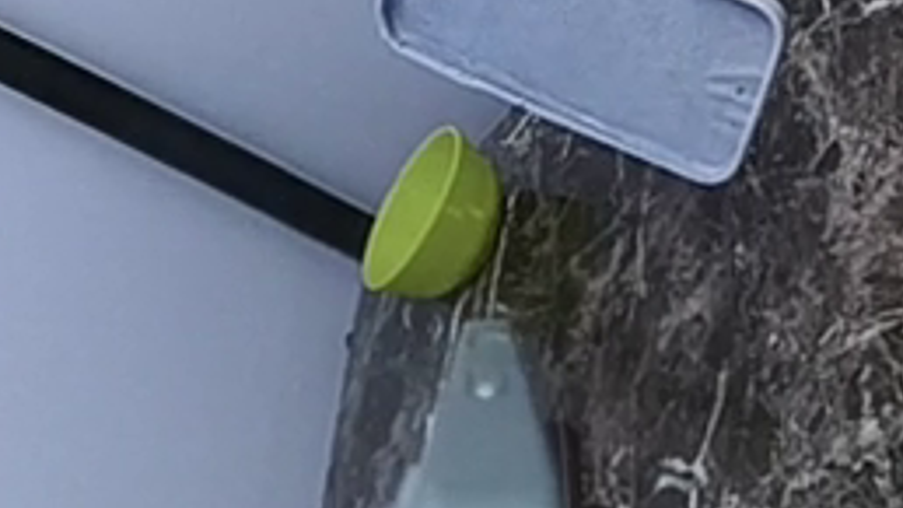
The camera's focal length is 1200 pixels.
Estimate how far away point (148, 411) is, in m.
0.821
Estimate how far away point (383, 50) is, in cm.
89.3
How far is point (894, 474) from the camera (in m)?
0.366
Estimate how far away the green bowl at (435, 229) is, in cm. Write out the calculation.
Real span ≈ 10.0 cm
Edge pixels: (399, 297), (479, 153)
Span in pixels = √((479 − 399)² + (297 − 153)²) = 165 px
Depth = focal length × real span ÷ span in pixels = 1200 × 10.0 ÷ 165 = 72.7 cm
